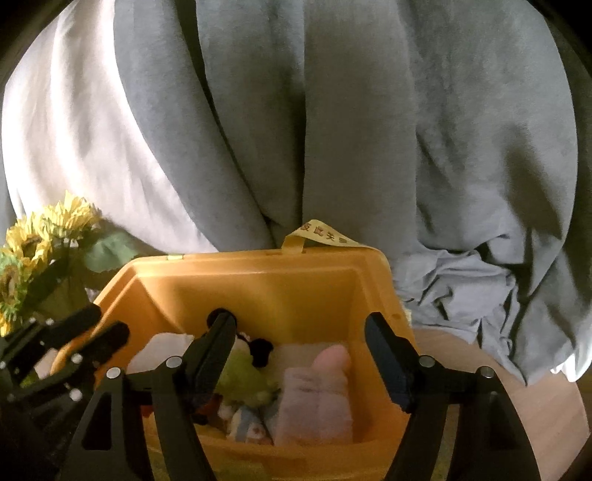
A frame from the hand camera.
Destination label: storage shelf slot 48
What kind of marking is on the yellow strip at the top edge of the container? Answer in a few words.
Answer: Dark printed characters
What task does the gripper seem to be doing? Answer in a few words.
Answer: Picking up or putting away soft toys
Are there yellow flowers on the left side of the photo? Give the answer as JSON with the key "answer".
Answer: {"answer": "yes"}
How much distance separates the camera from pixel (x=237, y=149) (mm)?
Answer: 200 mm.
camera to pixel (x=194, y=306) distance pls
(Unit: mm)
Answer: 249 mm.
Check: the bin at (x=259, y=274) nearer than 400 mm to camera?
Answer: Yep.
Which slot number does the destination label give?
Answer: The destination label gives slot 48.
